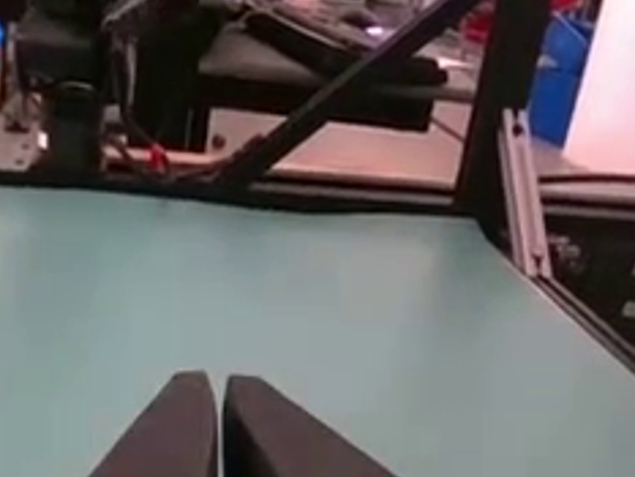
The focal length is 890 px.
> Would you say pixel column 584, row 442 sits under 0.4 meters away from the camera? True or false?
false
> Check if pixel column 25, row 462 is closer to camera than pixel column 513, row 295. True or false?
true
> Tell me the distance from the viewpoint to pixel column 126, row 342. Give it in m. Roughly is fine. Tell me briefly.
Approximately 0.50 meters.
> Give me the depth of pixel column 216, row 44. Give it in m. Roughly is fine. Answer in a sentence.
I'd say 1.10 meters.
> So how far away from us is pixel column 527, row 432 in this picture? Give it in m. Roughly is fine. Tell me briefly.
0.49 meters, roughly.
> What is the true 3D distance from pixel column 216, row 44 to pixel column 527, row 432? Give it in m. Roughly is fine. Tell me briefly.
0.74 meters or so.
